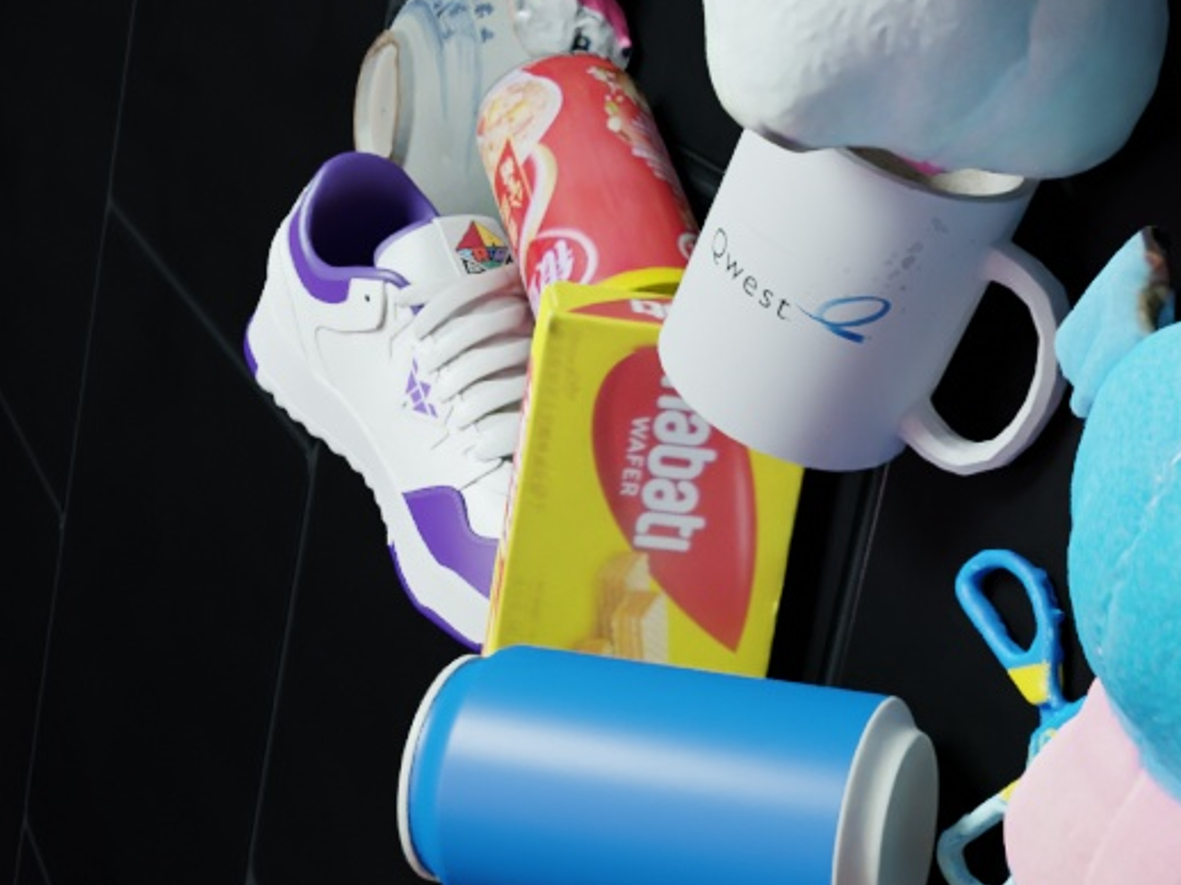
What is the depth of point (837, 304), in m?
0.57
